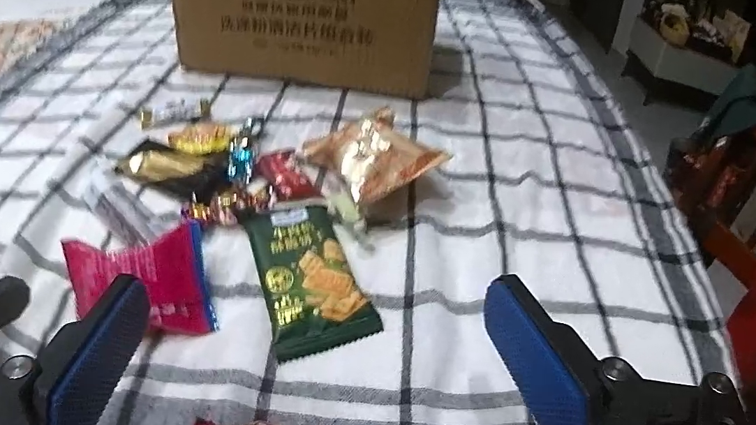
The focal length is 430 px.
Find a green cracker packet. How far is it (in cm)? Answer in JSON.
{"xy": [311, 285], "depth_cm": 20.7}
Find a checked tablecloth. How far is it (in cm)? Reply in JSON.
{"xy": [486, 202], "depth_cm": 26.6}
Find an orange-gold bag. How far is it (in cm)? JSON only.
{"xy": [371, 156], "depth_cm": 25.3}
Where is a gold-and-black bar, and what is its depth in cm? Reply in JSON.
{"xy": [165, 168], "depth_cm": 27.6}
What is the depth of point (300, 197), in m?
0.253
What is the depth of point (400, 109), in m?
0.354
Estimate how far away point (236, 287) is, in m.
0.216
